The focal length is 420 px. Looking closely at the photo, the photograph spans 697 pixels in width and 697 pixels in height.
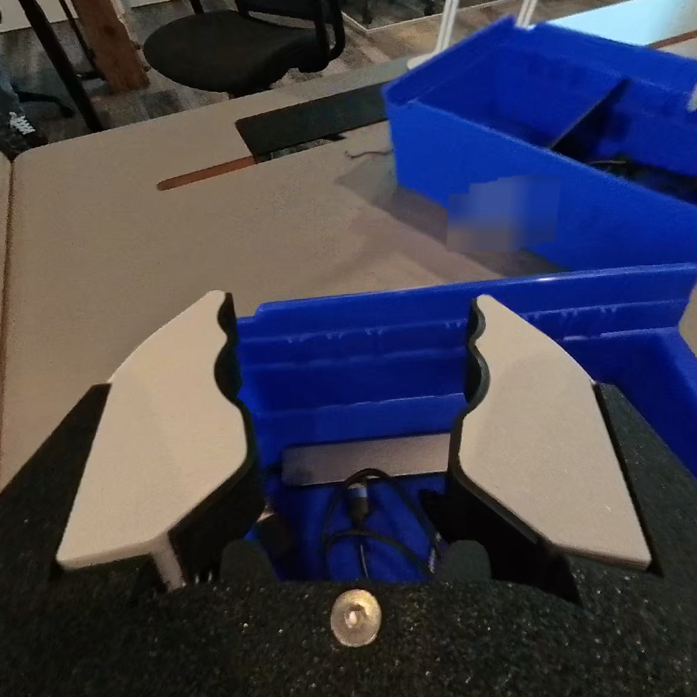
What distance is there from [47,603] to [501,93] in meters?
0.58

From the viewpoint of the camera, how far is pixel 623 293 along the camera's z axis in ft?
0.77

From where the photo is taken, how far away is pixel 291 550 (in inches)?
10.00

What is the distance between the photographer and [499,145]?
31.7 cm

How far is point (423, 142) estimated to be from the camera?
1.218ft

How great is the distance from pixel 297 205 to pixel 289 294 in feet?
0.42

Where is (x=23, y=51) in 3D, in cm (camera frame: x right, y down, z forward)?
(-203.5, -187.5, 258.8)

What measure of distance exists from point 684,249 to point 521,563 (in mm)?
306

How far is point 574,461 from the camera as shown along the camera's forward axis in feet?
0.24

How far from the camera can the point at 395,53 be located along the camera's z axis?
2.28 metres

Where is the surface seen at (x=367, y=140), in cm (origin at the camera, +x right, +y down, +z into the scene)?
(2.4, -26.0, 50.9)

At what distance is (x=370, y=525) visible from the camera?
261mm

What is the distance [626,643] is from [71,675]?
0.194ft

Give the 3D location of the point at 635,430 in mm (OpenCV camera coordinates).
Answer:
(53, 15, 78)

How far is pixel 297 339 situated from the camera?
9.57 inches

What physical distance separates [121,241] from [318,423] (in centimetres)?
29.5

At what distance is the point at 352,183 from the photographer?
1.512 feet
